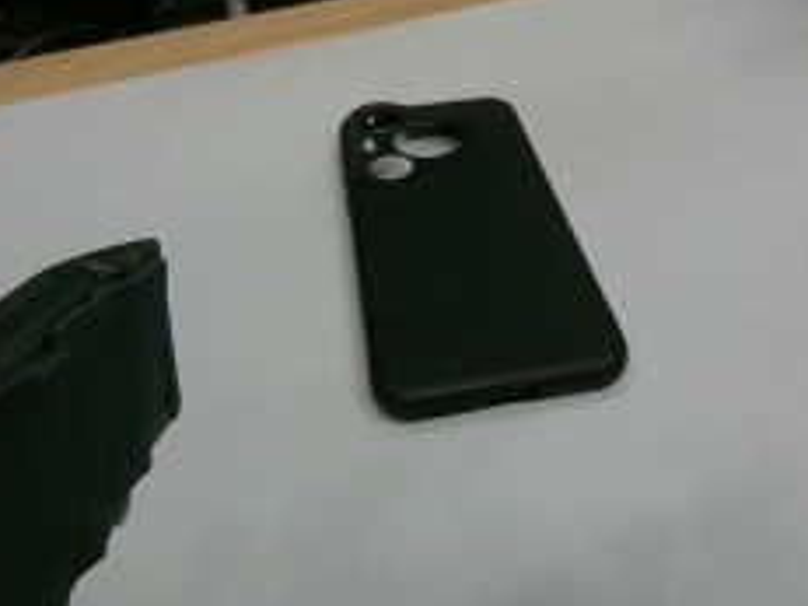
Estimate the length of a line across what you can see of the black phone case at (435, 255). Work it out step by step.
Physical span ≈ 7.4 cm
Endpoints: (359, 268), (570, 233)
Apparent span = sqrt((570 - 359)^2 + (268 - 233)^2) = 214 px
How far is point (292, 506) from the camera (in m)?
0.20
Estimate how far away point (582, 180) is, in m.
0.31
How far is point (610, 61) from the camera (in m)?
0.39
